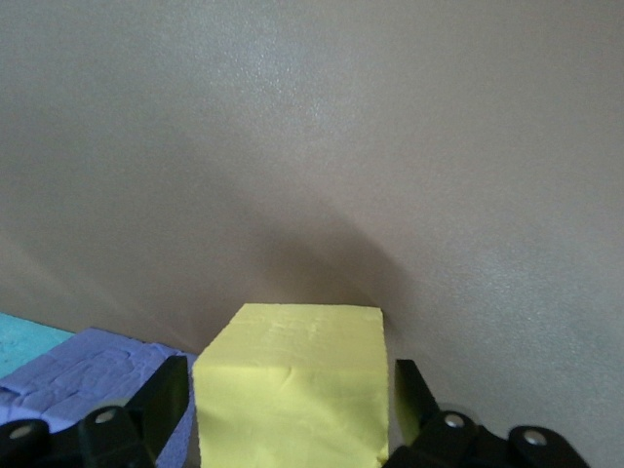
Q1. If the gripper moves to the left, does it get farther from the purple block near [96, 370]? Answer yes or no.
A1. no

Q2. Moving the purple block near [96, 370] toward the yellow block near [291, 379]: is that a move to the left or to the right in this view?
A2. right

